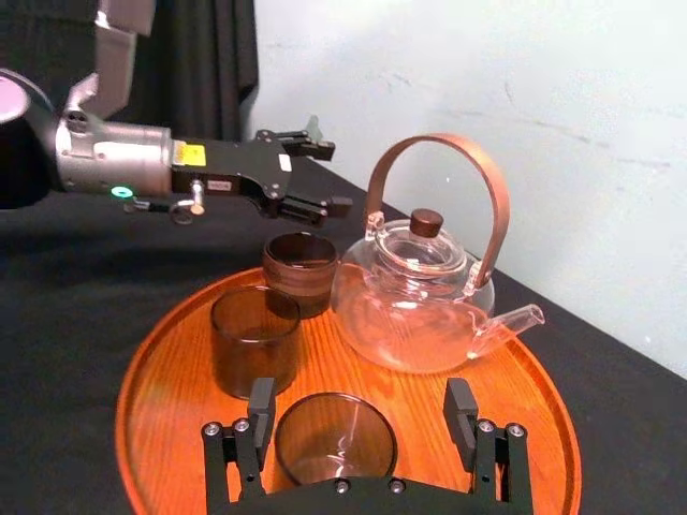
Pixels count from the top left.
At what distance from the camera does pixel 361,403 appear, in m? 0.251 m.
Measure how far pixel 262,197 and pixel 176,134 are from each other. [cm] 81.4 cm.
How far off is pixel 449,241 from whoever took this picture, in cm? 36.0 cm.
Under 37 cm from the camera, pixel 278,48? No.
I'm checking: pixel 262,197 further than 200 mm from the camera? Yes.
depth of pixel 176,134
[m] 1.039 m.
